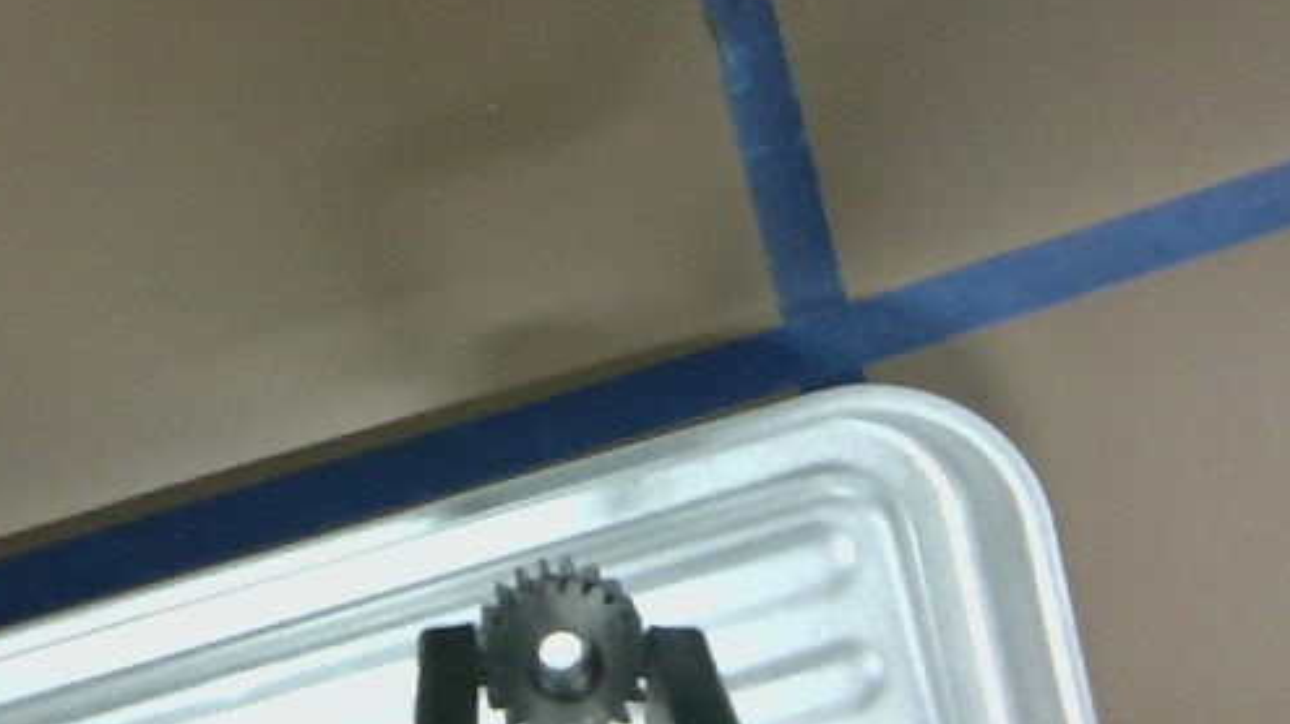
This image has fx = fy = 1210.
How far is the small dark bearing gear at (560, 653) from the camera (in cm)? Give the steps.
True span ~ 2.0 cm
Edges: (486, 653), (642, 653)
Apparent span = 642 - 486 = 156 px
Distance = focal length * true span / apparent span = 1210 * 2.0 / 156 = 15.5 cm
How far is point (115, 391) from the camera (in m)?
0.180
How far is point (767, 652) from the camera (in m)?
0.188
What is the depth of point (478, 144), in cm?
17.6
